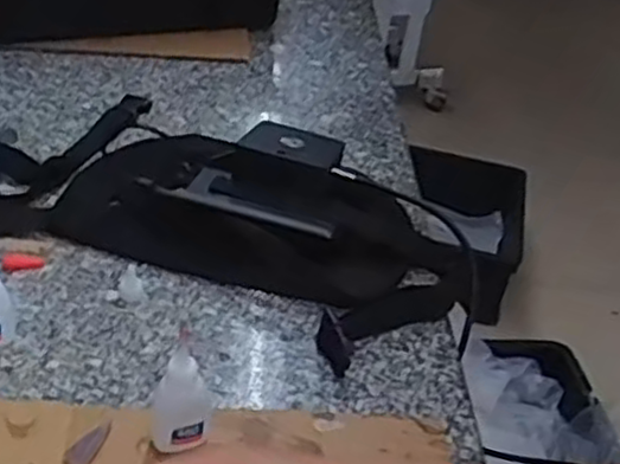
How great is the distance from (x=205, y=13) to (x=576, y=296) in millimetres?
975

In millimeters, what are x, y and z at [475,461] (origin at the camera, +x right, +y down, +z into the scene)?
(100, 139, 510)

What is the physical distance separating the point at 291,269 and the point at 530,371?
73.6 centimetres

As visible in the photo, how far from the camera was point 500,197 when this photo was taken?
1.72 metres

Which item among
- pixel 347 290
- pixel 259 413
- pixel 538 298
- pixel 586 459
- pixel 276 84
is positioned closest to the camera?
pixel 259 413

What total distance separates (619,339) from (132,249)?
1250 millimetres

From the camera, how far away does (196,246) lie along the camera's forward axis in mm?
610

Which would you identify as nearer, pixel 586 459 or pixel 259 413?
pixel 259 413

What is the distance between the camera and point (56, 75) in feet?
2.74

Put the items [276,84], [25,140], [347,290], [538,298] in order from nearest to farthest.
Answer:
1. [347,290]
2. [25,140]
3. [276,84]
4. [538,298]

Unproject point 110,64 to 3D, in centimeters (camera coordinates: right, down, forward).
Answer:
(-20.7, -17.4, 86.2)

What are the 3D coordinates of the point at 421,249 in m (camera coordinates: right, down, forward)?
(0.084, 0.013, 0.636)

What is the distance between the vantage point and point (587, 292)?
1618 millimetres

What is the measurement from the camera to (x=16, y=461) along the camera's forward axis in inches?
18.35

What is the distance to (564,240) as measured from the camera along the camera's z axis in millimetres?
1747

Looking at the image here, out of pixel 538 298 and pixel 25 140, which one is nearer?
pixel 25 140

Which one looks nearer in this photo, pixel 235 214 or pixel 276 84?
pixel 235 214

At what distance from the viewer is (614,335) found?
162.3 cm

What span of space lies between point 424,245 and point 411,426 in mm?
165

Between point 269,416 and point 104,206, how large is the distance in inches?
9.29

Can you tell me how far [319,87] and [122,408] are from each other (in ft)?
1.48

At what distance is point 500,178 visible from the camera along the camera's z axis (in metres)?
1.70

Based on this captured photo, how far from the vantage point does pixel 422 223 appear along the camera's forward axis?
173.0cm
